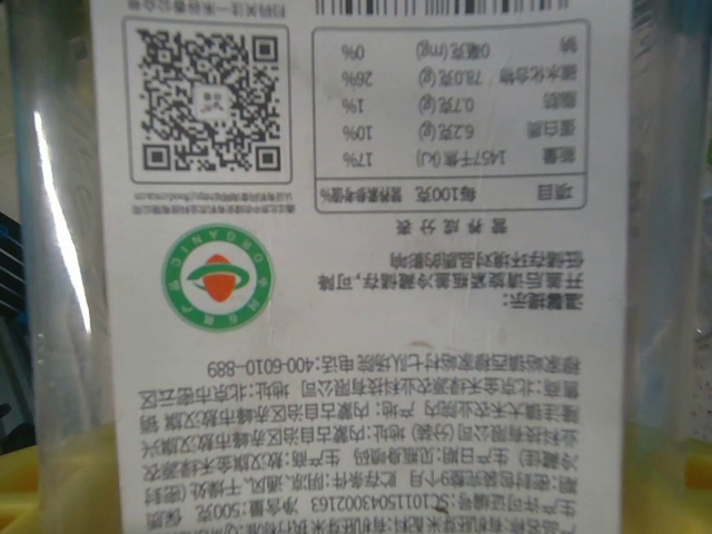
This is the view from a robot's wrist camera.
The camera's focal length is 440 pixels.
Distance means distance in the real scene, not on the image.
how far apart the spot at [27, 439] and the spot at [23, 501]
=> 495 millimeters.
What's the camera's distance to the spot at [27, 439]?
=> 436 millimeters.
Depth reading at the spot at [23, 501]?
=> 59 millimeters.
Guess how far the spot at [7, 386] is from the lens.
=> 497 millimeters.
